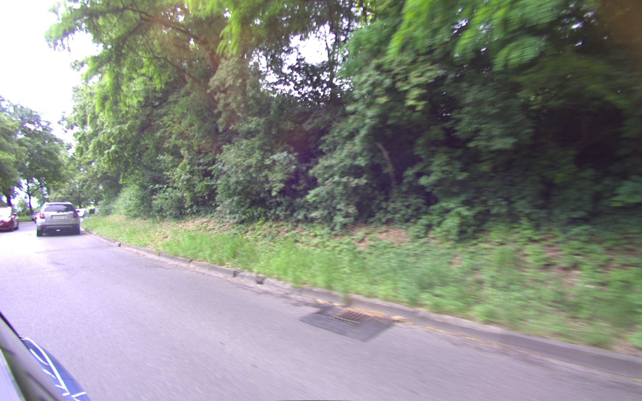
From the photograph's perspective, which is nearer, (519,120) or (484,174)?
(519,120)

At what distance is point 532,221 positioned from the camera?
530 centimetres

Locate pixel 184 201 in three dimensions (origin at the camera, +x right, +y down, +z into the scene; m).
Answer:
(-5.55, 0.09, 14.02)

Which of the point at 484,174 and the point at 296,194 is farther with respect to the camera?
the point at 296,194

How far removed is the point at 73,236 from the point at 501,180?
759 inches

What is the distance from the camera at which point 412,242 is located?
6.05 meters

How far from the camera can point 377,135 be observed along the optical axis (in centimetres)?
632

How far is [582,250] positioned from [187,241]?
337 inches

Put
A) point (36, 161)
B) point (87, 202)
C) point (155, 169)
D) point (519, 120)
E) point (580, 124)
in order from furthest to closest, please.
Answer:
1. point (87, 202)
2. point (36, 161)
3. point (155, 169)
4. point (580, 124)
5. point (519, 120)

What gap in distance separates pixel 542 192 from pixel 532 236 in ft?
2.46

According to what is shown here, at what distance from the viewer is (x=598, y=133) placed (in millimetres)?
6040

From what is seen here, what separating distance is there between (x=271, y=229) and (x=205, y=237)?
1.96 meters

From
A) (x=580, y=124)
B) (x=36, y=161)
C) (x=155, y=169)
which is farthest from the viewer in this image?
(x=36, y=161)

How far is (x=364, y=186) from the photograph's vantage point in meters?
7.11

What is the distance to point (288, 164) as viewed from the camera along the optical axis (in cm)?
872

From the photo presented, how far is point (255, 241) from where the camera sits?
8224 mm

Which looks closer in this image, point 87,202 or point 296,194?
point 296,194

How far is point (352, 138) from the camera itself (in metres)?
7.38

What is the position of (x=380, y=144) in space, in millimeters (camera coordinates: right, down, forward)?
(1233, -1024, 6389)

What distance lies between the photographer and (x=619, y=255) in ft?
13.7

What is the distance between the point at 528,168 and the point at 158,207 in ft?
46.9

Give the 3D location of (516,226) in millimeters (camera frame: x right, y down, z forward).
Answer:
(3307, 428, 5505)

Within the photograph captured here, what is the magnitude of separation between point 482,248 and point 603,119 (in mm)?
3419
